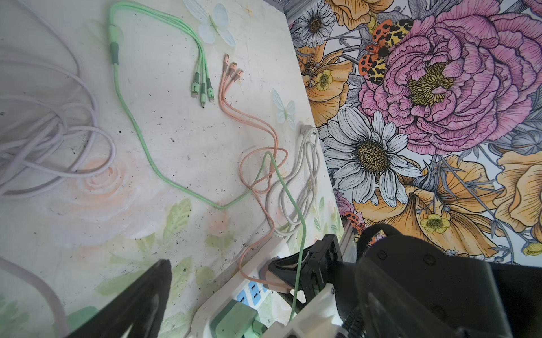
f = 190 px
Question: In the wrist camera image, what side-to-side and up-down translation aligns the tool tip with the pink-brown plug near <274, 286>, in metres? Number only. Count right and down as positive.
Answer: [0.014, 0.188]

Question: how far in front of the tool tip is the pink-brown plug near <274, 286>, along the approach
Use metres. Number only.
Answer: 0.110

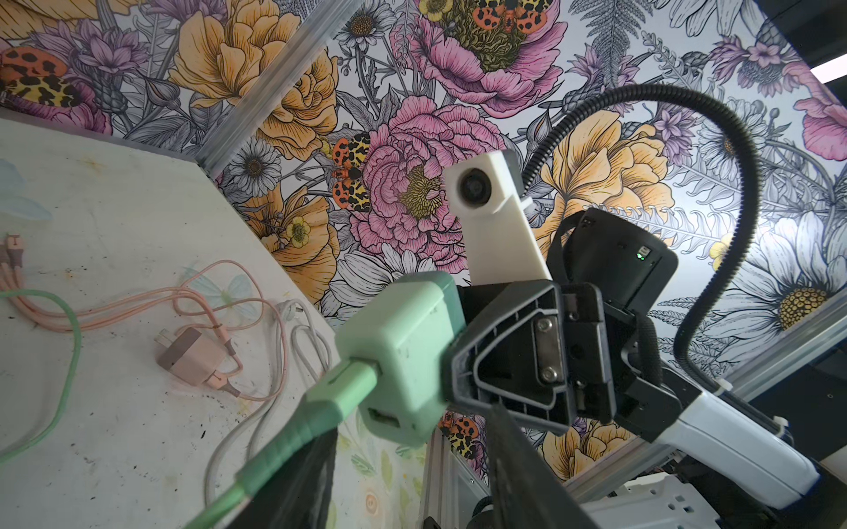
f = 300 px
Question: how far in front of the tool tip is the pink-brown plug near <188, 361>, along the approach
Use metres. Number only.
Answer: 0.156

